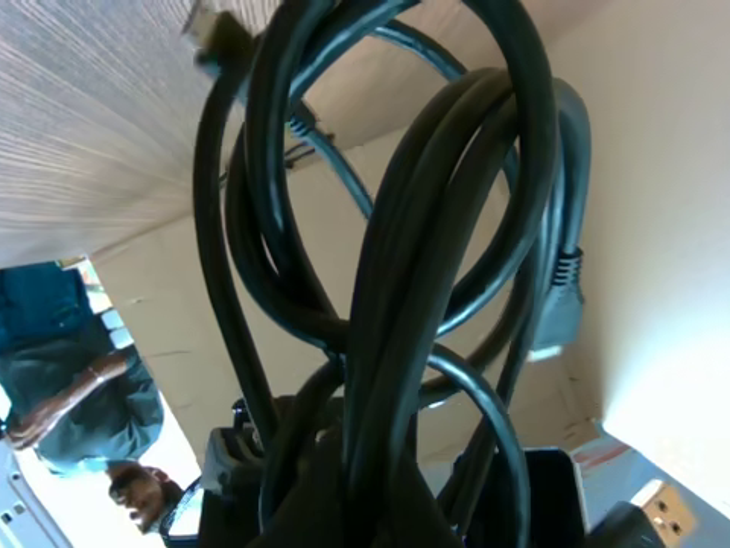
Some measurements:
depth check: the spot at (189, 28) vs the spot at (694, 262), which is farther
The spot at (694, 262).

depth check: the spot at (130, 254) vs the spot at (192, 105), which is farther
The spot at (130, 254).

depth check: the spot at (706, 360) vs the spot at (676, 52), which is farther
The spot at (706, 360).

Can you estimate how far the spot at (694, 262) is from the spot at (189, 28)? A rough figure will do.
62 centimetres.

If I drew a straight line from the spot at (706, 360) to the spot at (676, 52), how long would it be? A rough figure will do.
41 centimetres.

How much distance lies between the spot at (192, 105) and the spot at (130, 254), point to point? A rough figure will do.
69 centimetres.

